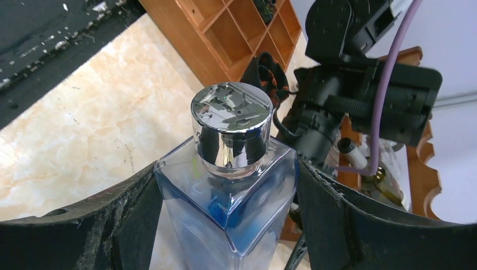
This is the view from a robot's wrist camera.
true width of the silver cap: 0.032 m
line length the silver cap at pixel (x=230, y=106) to the bottle at pixel (x=225, y=175): 0.034 m
